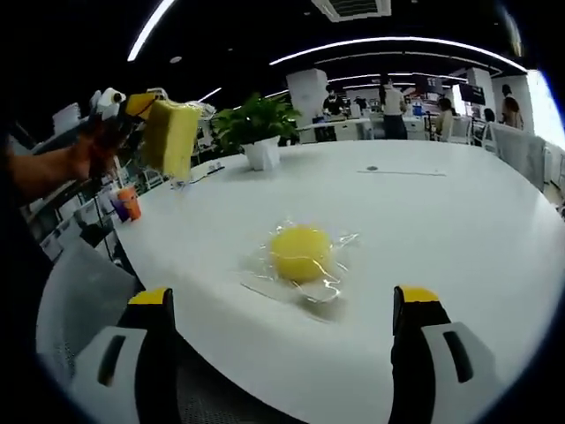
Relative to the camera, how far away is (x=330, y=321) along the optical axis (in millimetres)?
163

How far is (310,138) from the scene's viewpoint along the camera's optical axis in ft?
13.834

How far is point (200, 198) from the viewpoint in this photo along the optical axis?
0.652 metres

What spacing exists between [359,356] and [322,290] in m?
0.096

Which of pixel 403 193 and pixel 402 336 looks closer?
pixel 402 336

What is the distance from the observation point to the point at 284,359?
0.439ft

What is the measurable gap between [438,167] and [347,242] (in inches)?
18.22

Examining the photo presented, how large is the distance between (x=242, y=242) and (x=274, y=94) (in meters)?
5.907

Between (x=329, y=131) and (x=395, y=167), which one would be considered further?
(x=329, y=131)

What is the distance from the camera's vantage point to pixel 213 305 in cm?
21.2

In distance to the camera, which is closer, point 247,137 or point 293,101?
point 247,137

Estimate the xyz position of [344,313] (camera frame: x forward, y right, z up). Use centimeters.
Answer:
(16.7, 6.4, -11.1)

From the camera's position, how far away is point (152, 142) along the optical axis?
18.1 cm

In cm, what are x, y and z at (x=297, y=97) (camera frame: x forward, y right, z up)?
(485.9, 41.7, 330.4)

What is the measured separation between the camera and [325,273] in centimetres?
22.1

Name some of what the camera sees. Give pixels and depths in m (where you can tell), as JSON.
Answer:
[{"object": "wrapped round sample", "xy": [301, 253], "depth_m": 0.213}, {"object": "white table", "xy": [459, 230]}, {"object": "yellow block", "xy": [170, 137], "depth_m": 0.170}]

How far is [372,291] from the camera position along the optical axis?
0.587 feet

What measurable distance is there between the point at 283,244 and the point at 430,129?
335.7 centimetres
